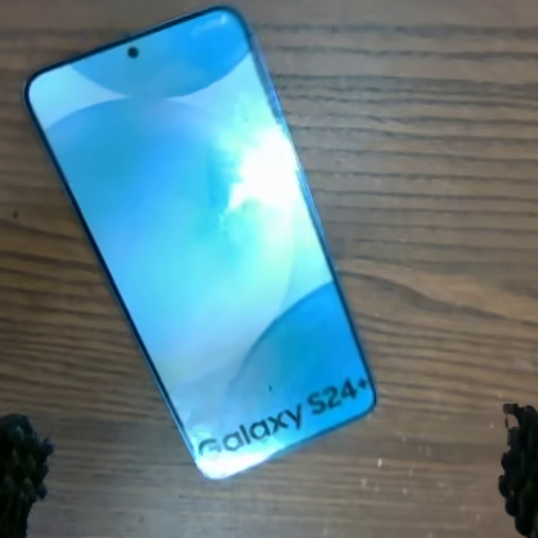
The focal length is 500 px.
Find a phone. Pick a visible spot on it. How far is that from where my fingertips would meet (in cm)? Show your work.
Where the fingertips would meet: pixel (272, 439), depth ≈ 9.5 cm
Phone: pixel (156, 109), depth ≈ 16.0 cm
Ahead = object depth - fingertip depth = 16.0 - 9.5 = 6.5 cm
Right of the fingertips ≈ -3.8 cm
Down from the fingertips ≈ -8.4 cm
Distance = sqrt(ahead^2 + right^2 + down^2) = sqrt(6.5^2 + (-3.8)^2 + (-8.4)^2) = 11.3 cm
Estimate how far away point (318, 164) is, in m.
0.182
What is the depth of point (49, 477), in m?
0.187
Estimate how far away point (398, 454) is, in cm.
21.1
